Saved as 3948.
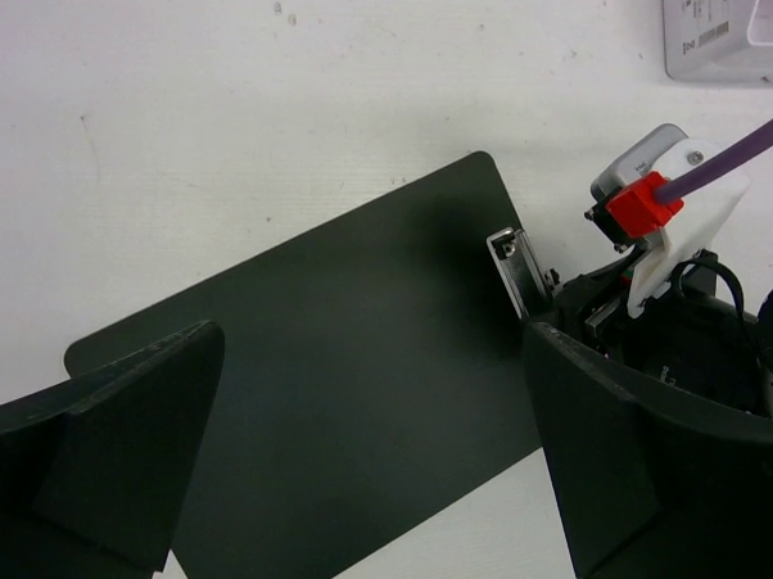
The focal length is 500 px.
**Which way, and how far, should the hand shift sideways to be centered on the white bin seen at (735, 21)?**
Right 23.4 centimetres

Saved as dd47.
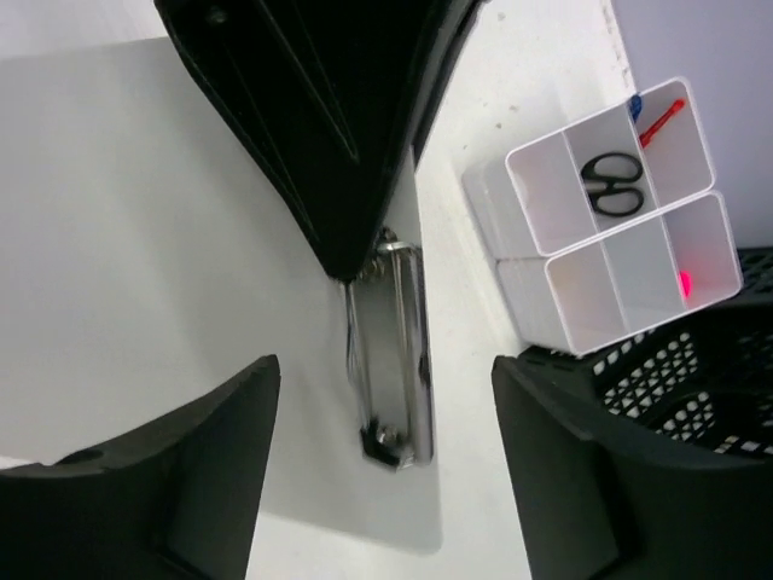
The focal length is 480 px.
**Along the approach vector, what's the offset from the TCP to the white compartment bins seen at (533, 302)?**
Approx. 20.2 centimetres

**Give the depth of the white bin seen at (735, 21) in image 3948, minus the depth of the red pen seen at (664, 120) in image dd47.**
-6.2 centimetres

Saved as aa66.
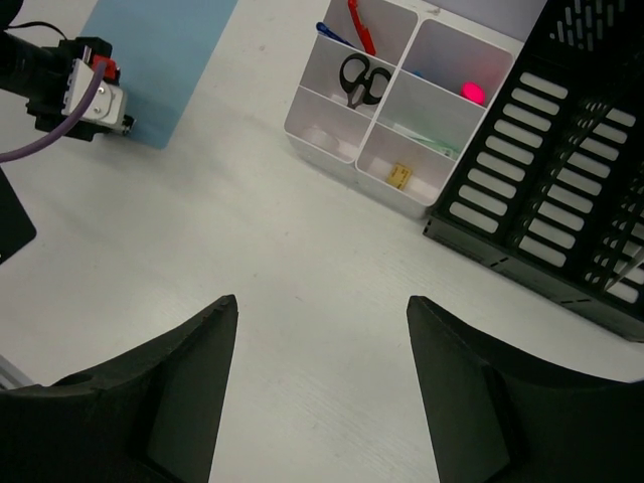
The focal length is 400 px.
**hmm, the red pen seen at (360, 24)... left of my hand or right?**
Right

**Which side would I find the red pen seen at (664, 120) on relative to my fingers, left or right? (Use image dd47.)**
Right

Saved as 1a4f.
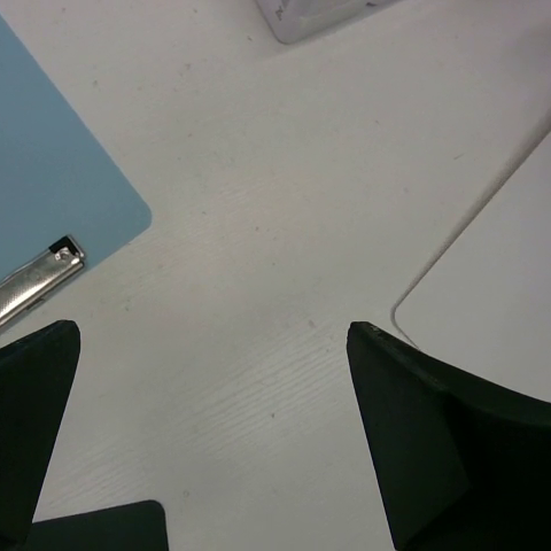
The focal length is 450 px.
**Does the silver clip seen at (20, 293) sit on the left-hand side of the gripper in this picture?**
Yep

